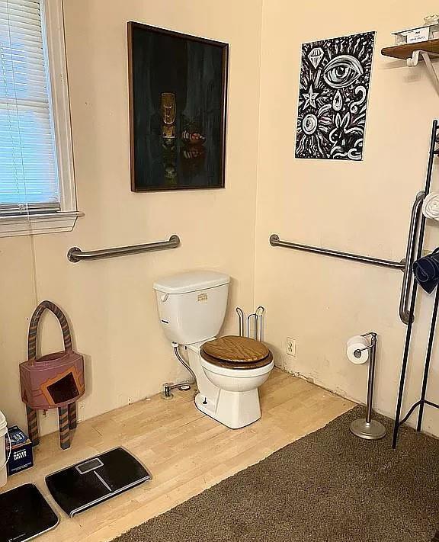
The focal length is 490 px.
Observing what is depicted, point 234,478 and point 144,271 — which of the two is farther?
point 144,271

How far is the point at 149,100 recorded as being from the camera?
239cm

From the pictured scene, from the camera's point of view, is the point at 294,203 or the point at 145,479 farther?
the point at 294,203

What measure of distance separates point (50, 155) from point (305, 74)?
1.41 m

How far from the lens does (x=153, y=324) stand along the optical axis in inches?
105

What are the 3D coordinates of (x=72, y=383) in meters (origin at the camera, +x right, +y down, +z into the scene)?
(-0.66, 0.51, 2.22)

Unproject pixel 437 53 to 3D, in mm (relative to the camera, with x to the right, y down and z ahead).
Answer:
(910, -909, 2057)

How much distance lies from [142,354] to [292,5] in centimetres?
205

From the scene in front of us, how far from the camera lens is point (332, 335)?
109 inches

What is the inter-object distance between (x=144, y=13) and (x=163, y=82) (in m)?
0.31

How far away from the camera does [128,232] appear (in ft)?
8.09

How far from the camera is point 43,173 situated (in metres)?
2.13

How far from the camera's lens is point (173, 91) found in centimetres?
248

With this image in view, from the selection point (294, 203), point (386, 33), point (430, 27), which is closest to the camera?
point (430, 27)

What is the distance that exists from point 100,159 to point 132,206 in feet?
0.93

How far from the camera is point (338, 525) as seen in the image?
1830 millimetres

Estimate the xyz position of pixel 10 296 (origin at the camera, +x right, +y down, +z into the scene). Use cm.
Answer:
(-90, 11, 212)

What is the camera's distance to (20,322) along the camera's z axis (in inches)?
85.5

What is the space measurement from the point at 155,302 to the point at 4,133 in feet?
3.65

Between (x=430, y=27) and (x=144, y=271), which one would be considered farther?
(x=144, y=271)

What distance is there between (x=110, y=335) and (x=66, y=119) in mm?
1058

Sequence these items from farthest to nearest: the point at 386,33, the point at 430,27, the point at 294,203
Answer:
1. the point at 294,203
2. the point at 386,33
3. the point at 430,27

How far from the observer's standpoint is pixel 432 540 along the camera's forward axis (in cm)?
169
